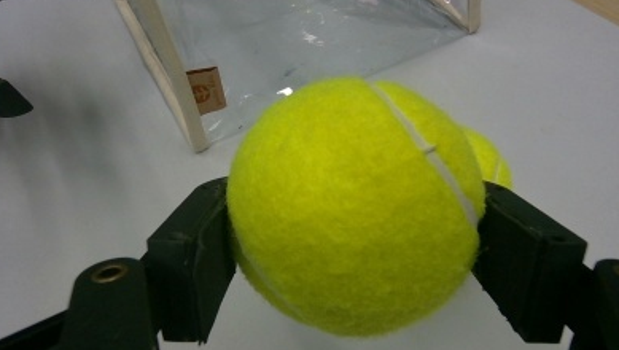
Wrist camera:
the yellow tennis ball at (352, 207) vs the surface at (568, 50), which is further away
surface at (568, 50)

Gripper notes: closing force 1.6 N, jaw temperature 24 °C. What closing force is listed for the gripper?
The listed closing force is 1.6 N.

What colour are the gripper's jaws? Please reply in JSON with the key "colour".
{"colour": "black"}

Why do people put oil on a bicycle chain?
Oil reduces friction and wear and helps keep the chain from rusting.

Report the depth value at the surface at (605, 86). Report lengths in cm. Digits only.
24.9

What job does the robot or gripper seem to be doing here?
Picking up a tennis ball.

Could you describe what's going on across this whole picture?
A gripper with dark jaws is holding a fuzzy yellow tennis ball close to the camera, with another yellow ball partly hidden behind it. Beyond them, a clear plastic item with pale edging and a small brown tag rests on a whitish surface.

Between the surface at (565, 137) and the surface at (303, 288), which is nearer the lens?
surface at (303, 288)

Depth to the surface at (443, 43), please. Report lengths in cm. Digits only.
28.2

